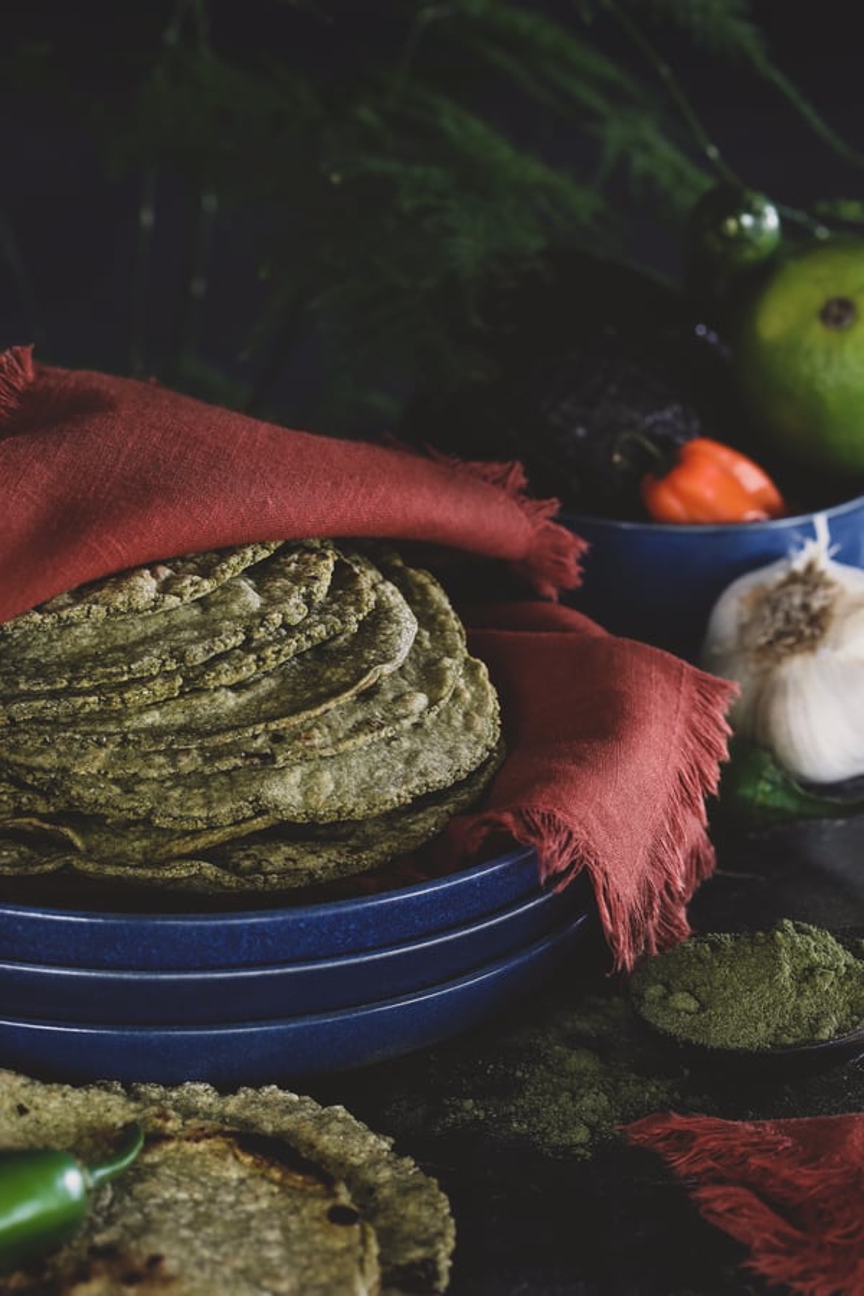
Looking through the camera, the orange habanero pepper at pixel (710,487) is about 657 mm away.
